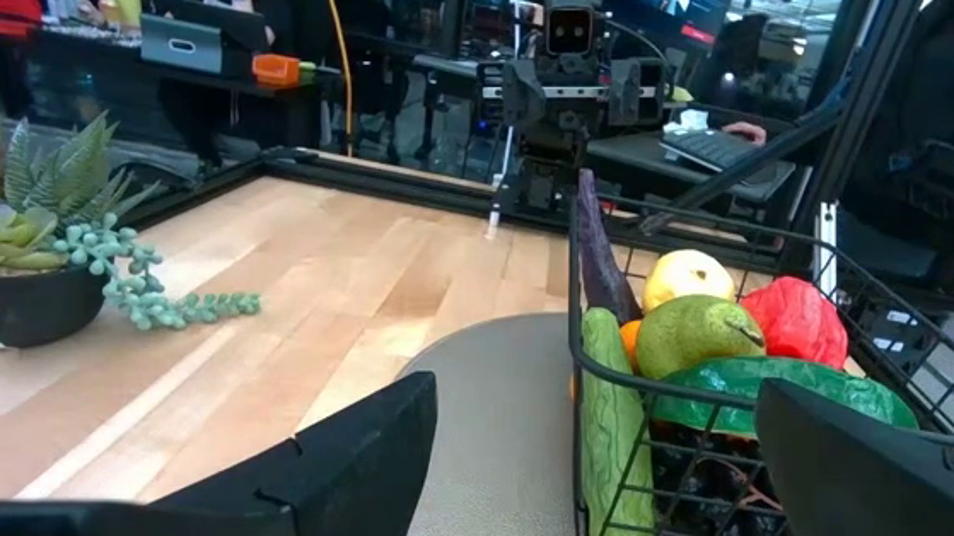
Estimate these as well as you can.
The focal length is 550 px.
lateral/vertical alignment correction for the cucumber @ x=610, y=417
Measure in cm.
right 2.4 centimetres / down 11.2 centimetres

Which do the jaws come closer to, the yellow fruit @ x=690, y=273 or the pear @ x=702, y=326?
the pear

Am I, at my fingertips, closer than 46 centimetres to the eggplant @ x=606, y=285? Return a boolean.
true

How far ahead, along the approach direction, is the cucumber @ x=610, y=417 from the gripper fingers? Measure in cm.
17.9 centimetres

